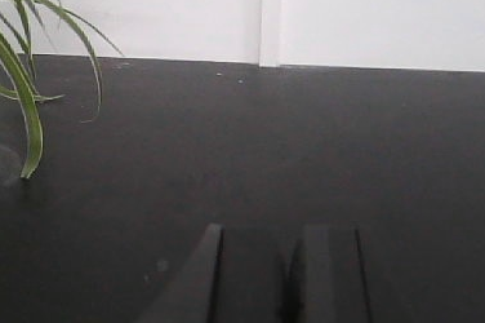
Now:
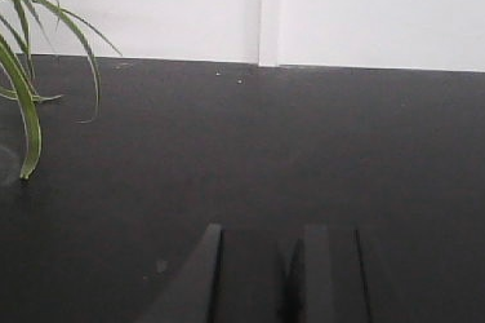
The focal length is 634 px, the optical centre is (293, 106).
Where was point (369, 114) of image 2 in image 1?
[370, 114]
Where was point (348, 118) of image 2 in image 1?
[349, 118]
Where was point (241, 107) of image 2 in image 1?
[242, 107]
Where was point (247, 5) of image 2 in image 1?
[247, 5]
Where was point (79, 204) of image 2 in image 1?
[80, 204]
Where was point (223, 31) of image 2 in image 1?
[224, 31]
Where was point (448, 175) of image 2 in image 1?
[448, 175]
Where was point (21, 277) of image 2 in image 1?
[22, 276]
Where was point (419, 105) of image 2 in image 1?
[420, 105]
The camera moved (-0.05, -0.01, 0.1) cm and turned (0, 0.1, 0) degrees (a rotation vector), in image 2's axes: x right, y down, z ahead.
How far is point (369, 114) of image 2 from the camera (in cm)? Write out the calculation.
Match in image 1: (370, 114)
Lens distortion: small
Corrected for the turn = (370, 114) rotated by (0, -0.1, 0) degrees = (369, 114)
Shift in x = 369 − 369 = 0 px, too small to triangulate
Estimated depth ≈ 72.8 cm
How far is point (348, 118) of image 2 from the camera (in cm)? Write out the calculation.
Match in image 1: (349, 118)
Lens distortion: small
Corrected for the turn = (349, 118) rotated by (0, -0.1, 0) degrees = (348, 118)
Shift in x = 348 − 348 = 0 px, too small to triangulate
Estimated depth ≈ 71.6 cm
